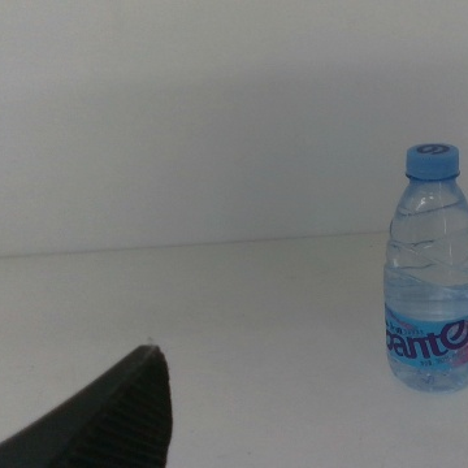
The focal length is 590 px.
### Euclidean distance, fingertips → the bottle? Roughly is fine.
258 mm

